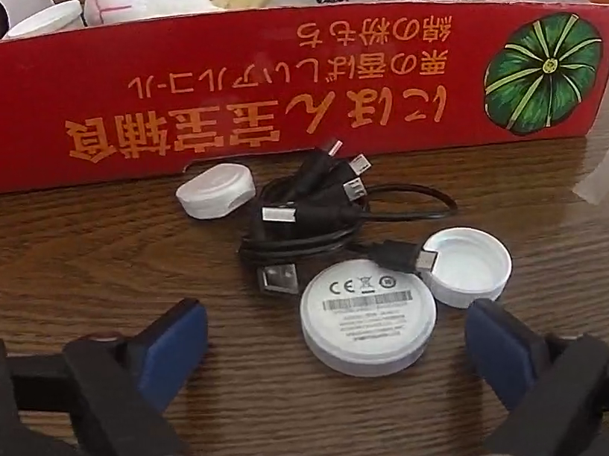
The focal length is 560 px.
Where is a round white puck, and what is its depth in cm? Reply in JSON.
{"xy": [367, 317], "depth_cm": 15.9}
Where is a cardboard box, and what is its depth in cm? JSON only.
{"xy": [139, 99], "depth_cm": 19.7}
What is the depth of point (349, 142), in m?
0.231
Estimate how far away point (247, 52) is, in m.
0.194
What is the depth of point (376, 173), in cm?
22.9
